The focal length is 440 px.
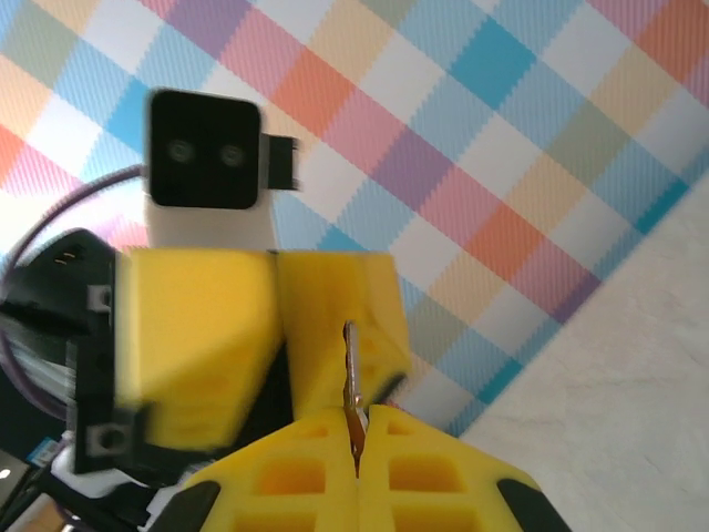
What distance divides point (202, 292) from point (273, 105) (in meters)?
0.58

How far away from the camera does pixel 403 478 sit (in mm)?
72

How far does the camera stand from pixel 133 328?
0.282 feet

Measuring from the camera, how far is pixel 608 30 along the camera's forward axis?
0.57 metres

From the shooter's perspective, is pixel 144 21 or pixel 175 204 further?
pixel 144 21

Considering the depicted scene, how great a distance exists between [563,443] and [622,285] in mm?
219

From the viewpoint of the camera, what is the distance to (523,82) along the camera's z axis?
1.948 feet

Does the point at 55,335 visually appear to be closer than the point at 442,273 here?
Yes

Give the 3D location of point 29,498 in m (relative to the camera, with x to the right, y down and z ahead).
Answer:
(-0.335, 0.241, 0.452)

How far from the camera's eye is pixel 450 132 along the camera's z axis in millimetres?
612

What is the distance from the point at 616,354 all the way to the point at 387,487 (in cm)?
51.8

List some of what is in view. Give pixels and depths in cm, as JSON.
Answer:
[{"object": "key", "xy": [352, 371], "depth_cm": 8.9}]

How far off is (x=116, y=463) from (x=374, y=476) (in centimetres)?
11.1

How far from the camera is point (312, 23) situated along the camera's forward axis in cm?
58.7

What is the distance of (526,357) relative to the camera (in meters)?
0.69

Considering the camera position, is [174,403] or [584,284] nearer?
[174,403]

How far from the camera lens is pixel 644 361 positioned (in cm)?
44.7

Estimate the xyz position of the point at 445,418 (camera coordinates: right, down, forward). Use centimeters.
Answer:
(15.9, 24.9, 71.6)
